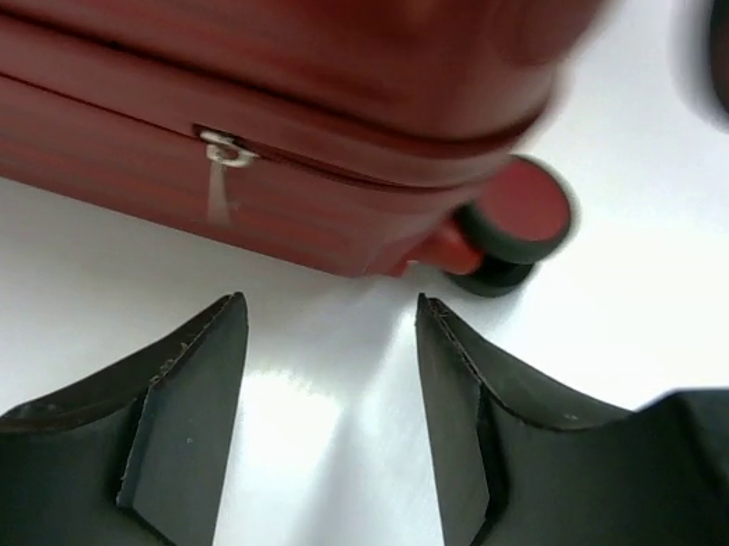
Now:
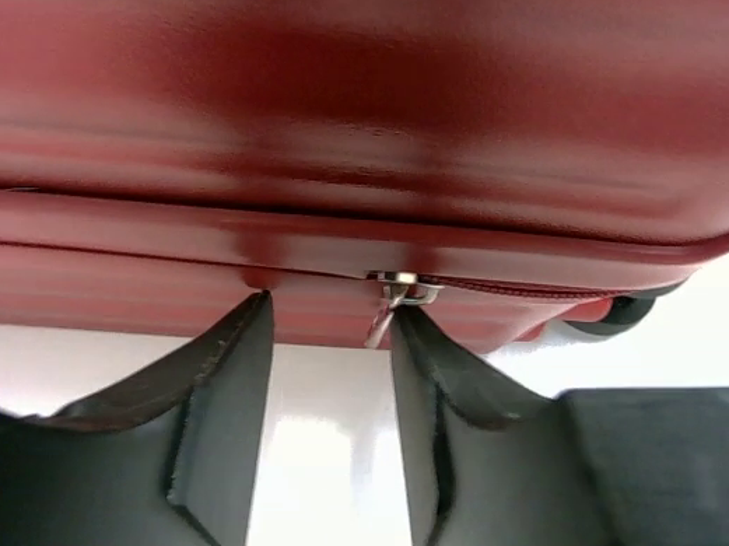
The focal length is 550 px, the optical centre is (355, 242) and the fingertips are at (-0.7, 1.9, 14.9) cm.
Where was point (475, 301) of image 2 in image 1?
[312, 199]
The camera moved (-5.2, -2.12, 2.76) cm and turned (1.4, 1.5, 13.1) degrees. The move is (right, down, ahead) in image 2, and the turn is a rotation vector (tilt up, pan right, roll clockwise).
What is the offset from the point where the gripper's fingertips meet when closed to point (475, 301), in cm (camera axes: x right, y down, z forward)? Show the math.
Same point in image 1: (312, 199)
Lens distortion: small
Without the rotation = (312, 199) rotated by (-1.4, -1.5, -13.1) degrees = (291, 225)
Parallax in x = 291 - 475 = -184 px
Pixels from centre = 291 - 355 = -64 px
Depth = (focal length · move right - pixels from centre · move ahead) / parallax = (550 · (-5.2) - (-64) · 2.76) / (-184) = (-2860 - (-176.64)) / (-184) = -2683.36 / (-184) = 14.6 cm
Right of the camera = (x - centre x) · depth / focal length = (475 - 355) · 14.6 / 550 = 3.2 cm
Down from the camera = (y - centre y) · depth / focal length = (301 - 242) · 14.6 / 550 = 1.6 cm
Offset = (right, down, depth) - fingertips = (3.2, 1.6, 14.6) - (-0.7, 1.9, 14.9) = (3.9, -0.3, -0.3) cm
If I closed now, would that point be between the fingertips? maybe
